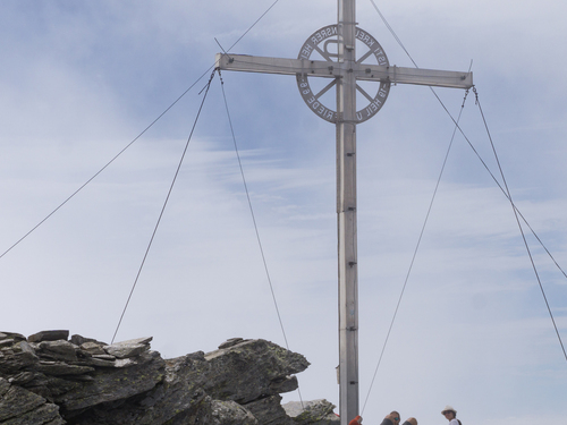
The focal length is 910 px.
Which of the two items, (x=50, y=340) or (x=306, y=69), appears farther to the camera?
(x=306, y=69)

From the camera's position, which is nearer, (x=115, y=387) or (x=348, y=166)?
(x=115, y=387)

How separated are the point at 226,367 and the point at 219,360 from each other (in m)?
0.23

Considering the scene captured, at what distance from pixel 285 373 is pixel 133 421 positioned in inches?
184

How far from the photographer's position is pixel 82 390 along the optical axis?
17.8m

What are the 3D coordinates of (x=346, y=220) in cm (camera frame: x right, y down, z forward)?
(181, 22, 2608)

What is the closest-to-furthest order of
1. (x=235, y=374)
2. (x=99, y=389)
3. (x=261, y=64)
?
1. (x=99, y=389)
2. (x=235, y=374)
3. (x=261, y=64)

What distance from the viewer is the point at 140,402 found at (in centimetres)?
1865

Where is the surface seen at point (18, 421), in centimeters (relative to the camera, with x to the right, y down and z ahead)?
(-468, 370, 1657)

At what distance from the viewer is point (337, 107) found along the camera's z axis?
1048 inches

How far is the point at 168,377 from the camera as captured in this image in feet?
62.3

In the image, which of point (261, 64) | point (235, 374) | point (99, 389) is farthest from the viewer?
point (261, 64)

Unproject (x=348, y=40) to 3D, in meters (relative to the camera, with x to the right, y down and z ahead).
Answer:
(1.91, -5.04, 26.52)

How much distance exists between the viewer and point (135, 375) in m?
18.4

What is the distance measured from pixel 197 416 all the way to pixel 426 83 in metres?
13.1

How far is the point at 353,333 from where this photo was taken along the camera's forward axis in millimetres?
25695

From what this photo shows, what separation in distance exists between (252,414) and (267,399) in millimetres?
843

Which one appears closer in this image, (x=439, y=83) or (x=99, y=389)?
(x=99, y=389)

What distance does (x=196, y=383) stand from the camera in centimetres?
2009

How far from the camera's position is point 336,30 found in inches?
1050

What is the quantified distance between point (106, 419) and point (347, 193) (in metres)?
10.6

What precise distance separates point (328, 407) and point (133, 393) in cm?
676

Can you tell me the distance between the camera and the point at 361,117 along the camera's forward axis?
1044 inches
